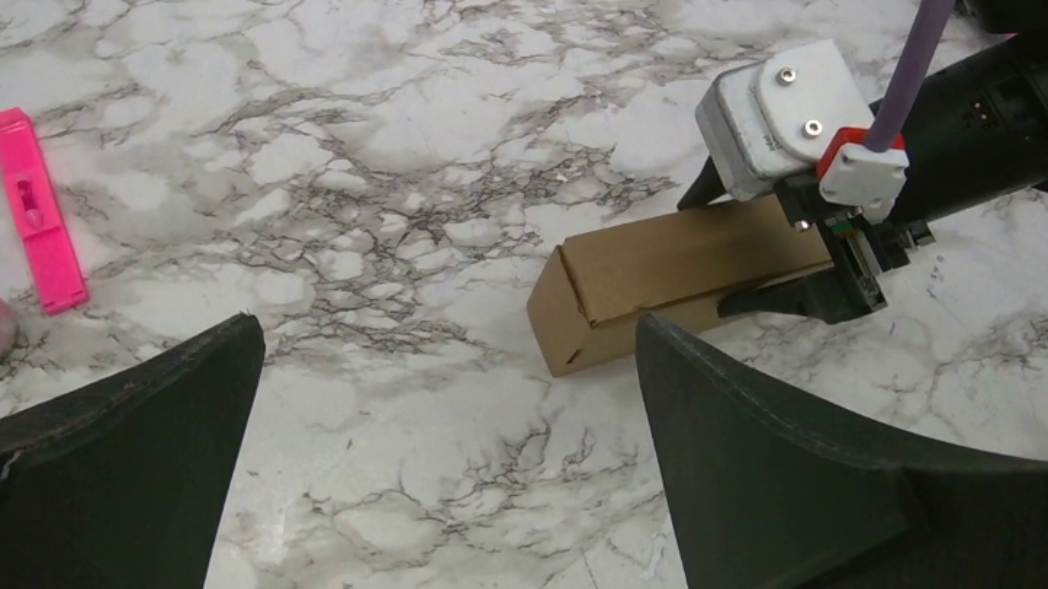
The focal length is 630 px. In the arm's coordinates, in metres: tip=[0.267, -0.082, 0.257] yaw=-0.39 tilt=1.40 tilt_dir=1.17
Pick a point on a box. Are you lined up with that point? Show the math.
Box: at (662, 263)
Going straight down, the gripper lands at: (422, 496)
Gap right in the image: about 0.120 m
Gap up in the image: about 0.101 m
Image right, in the arm's axes = (cos(yaw), sin(yaw)) = (cos(-0.39), sin(-0.39)) = (0.925, -0.380)
Image up, in the arm's axes = (-sin(yaw), cos(yaw)) = (0.380, 0.925)
Move = gap right * image right + gap up * image up = 0.120 * (0.925, -0.380) + 0.101 * (0.380, 0.925) = (0.149, 0.048) m
New position = tip + move = (0.267, -0.082) + (0.149, 0.048) = (0.416, -0.034) m
Distance to move = sqrt(0.149^2 + 0.048^2) = 0.157 m
Lined up (within 0.02 m)? 0.157 >= 0.02, so no
